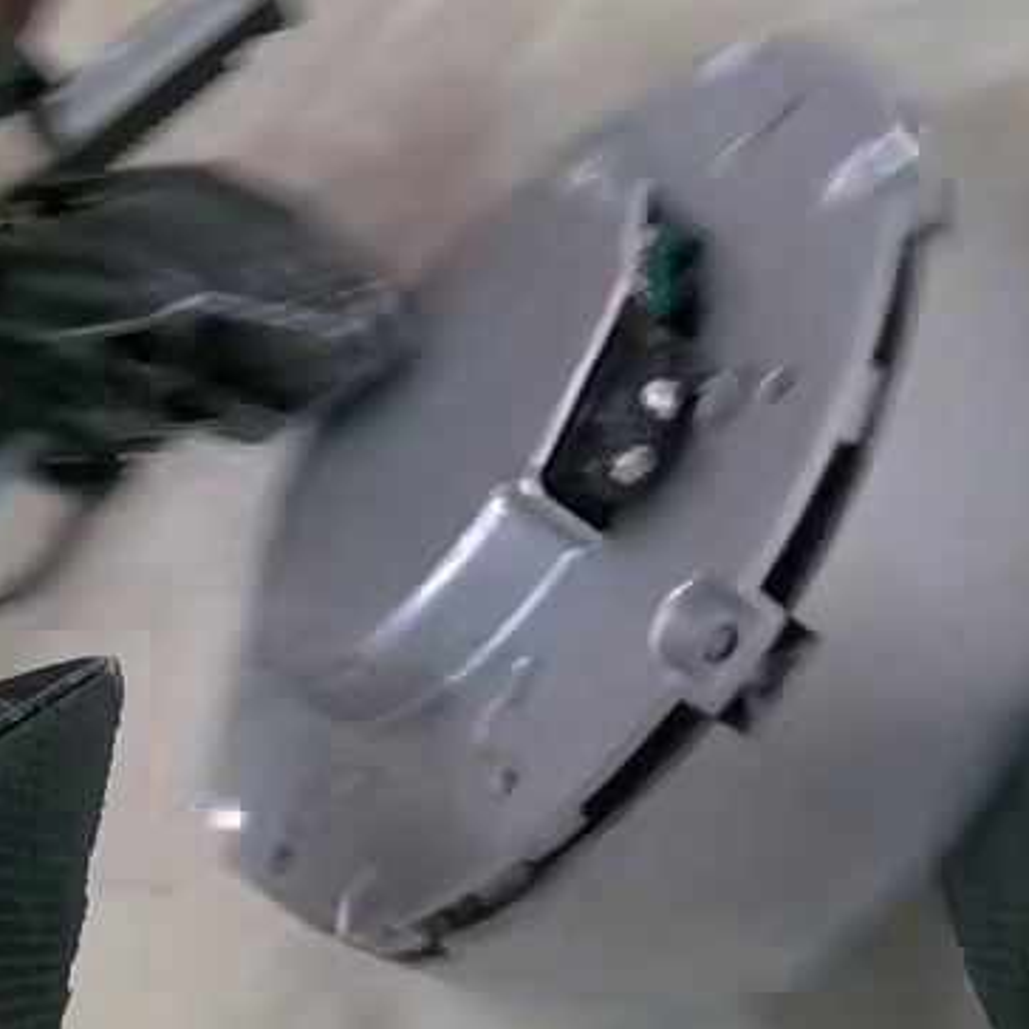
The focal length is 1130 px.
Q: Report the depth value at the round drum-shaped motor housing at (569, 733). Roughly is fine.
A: approx. 0.08 m
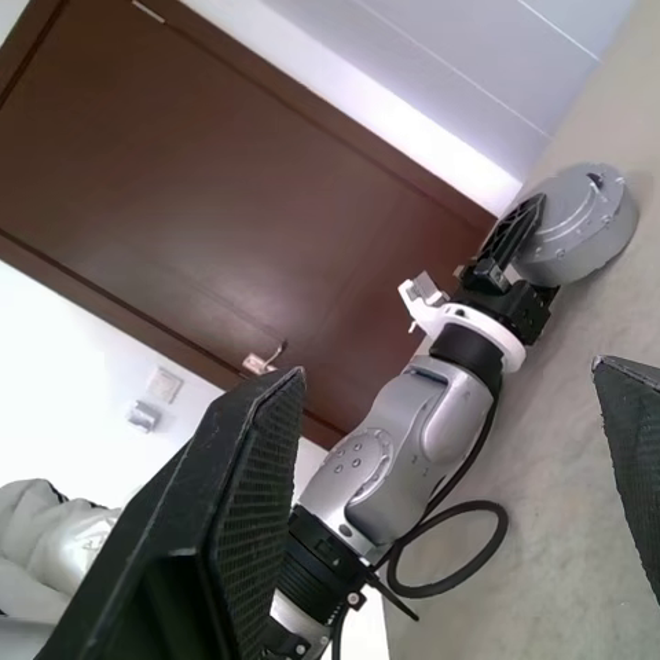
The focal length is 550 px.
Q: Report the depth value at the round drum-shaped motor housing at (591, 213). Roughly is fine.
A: approx. 0.32 m
